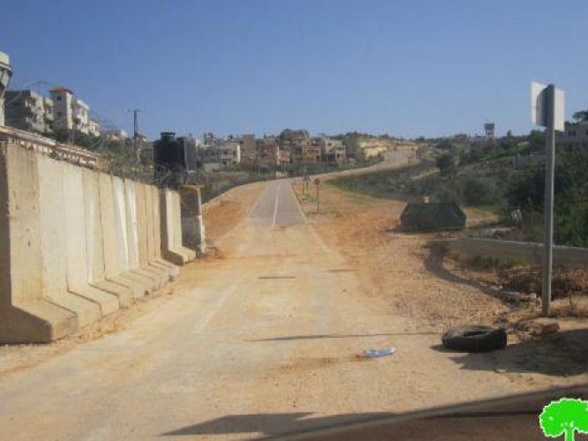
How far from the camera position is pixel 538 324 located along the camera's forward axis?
943 cm

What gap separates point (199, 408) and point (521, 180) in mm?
28291

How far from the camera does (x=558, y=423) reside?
2229mm

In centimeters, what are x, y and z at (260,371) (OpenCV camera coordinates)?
(-37, 168, 784)

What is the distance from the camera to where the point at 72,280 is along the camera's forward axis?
12098 millimetres

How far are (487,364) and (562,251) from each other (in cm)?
665

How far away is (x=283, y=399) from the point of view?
657 cm

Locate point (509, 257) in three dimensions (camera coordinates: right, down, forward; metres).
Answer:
(5.11, 0.89, 16.67)

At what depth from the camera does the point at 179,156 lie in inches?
1161

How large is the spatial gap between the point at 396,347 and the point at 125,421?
13.0 ft

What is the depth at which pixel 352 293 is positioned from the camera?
49.5 ft

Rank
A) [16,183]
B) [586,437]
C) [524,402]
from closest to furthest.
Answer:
[586,437] < [524,402] < [16,183]

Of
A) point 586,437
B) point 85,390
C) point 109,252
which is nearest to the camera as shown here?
point 586,437

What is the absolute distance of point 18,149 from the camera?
10.1m

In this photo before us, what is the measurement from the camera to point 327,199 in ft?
214

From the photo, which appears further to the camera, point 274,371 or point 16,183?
point 16,183

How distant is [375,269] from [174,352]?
36.7 feet

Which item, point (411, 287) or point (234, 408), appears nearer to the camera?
point (234, 408)

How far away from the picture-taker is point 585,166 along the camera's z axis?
1090 inches

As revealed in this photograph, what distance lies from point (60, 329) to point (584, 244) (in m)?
10.5

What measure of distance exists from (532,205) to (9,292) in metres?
20.8

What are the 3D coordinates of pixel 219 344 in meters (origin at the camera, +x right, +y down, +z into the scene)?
(-1.02, 1.70, 9.72)

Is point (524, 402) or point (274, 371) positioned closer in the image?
point (524, 402)
